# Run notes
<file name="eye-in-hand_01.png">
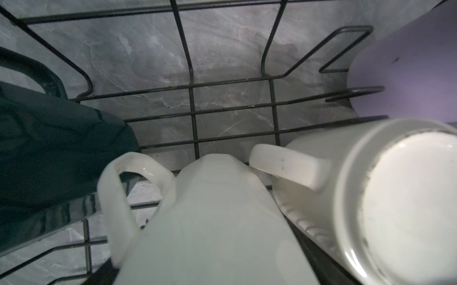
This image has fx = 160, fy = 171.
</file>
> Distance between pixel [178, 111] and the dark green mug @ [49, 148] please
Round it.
11 centimeters.
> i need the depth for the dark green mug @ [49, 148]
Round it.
7 centimeters.
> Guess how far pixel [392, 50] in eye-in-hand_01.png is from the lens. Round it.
12 centimeters.
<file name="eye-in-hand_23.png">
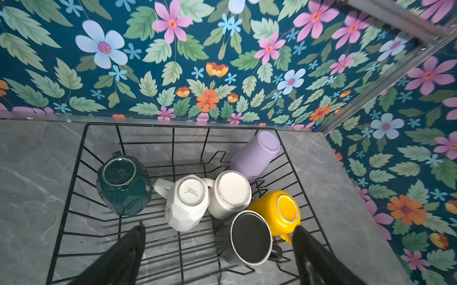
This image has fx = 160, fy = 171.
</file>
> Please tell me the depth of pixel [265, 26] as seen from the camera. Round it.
36 centimeters.
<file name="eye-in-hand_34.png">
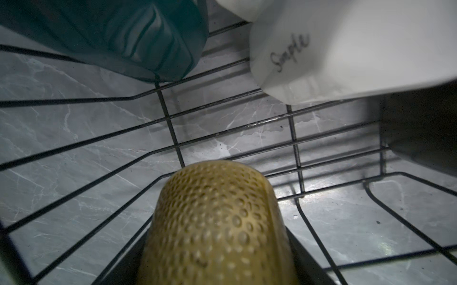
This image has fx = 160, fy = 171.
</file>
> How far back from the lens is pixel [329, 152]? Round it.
17 centimeters.
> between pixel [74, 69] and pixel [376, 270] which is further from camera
Pixel [376, 270].
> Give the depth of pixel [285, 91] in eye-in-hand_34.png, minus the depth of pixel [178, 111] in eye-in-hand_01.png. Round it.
-8 centimeters.
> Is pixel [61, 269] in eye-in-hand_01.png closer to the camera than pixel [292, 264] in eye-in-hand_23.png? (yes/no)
Yes.
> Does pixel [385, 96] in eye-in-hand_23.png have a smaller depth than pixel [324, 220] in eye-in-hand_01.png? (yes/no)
No.
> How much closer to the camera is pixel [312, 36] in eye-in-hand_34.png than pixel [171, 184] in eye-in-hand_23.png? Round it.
26 centimeters.
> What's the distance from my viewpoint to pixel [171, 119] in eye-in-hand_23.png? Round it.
52 centimeters.
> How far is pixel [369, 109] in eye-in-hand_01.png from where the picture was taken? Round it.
14 centimeters.
